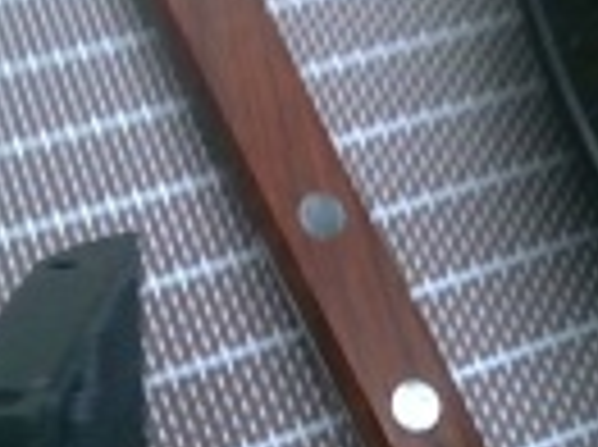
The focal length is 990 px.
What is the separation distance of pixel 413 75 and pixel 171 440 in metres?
0.067

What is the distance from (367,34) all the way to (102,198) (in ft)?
0.162

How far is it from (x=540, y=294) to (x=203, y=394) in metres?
0.050

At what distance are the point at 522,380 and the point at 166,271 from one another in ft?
0.166

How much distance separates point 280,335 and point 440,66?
0.170ft

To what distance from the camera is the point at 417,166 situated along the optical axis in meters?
0.147

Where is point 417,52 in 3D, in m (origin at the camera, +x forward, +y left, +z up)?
(0.157, -0.018, 0.026)

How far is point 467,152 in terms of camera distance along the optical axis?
150 mm

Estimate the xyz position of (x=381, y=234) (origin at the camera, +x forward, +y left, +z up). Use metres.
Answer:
(0.129, -0.011, -0.002)

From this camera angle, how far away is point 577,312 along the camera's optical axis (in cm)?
14.0

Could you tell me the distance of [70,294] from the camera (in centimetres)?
8.8

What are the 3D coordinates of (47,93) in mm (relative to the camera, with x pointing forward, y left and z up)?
(144, 36, 19)

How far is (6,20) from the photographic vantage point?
0.149 metres

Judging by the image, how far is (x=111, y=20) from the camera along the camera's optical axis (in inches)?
5.96

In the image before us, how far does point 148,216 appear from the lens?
13.8 centimetres

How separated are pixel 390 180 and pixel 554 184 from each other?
2.5 centimetres

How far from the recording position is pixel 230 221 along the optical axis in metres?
0.139

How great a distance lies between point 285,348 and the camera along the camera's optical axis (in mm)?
132
